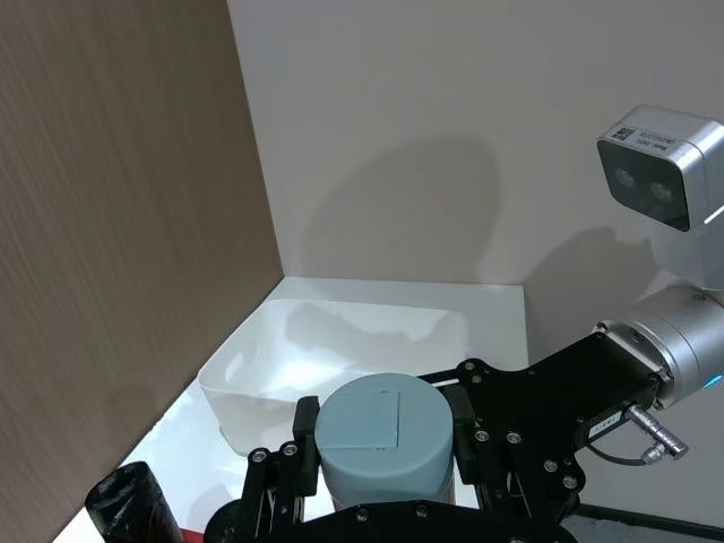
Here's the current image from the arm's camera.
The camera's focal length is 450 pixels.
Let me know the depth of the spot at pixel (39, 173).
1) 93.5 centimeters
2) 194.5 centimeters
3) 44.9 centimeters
3)
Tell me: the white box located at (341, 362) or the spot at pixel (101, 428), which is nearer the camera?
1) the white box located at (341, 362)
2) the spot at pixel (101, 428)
2)
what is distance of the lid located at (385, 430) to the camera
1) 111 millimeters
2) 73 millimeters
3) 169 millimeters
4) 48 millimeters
3)
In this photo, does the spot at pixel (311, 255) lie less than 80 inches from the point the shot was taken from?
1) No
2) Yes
2)
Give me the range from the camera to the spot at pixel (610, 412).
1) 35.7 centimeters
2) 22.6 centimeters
2)
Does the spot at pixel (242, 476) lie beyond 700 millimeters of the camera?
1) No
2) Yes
1)
